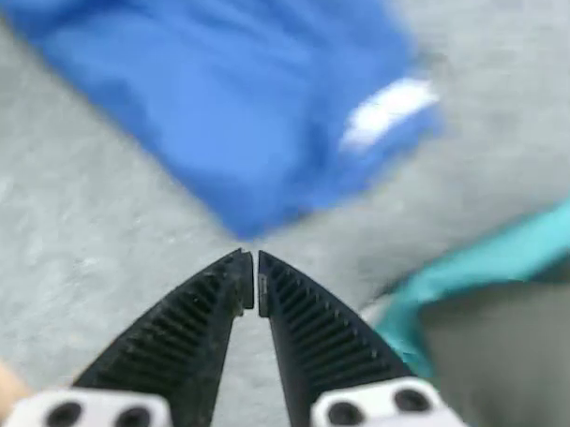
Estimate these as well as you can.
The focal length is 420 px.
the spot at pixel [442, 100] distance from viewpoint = 21.3cm
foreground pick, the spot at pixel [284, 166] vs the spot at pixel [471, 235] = the spot at pixel [284, 166]
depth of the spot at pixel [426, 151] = 22.0cm
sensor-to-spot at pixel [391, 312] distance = 21.0cm
